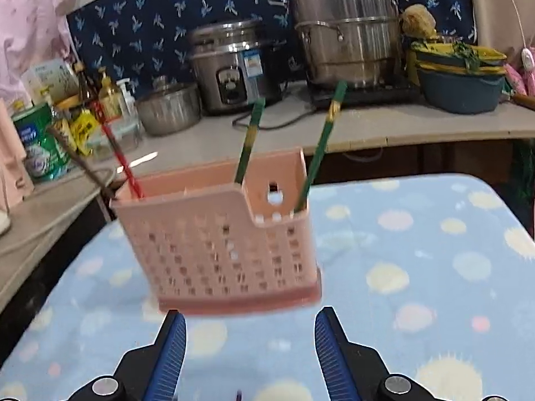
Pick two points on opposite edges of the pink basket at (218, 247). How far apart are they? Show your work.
Physical size ≈ 15.7 cm
Edge pixels: (205, 165), (229, 313)
Apparent size = sqrt((229 - 205)^2 + (313 - 165)^2) = 150 px
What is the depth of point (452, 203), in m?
0.439
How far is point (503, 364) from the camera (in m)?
0.227
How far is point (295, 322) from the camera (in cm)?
33.6
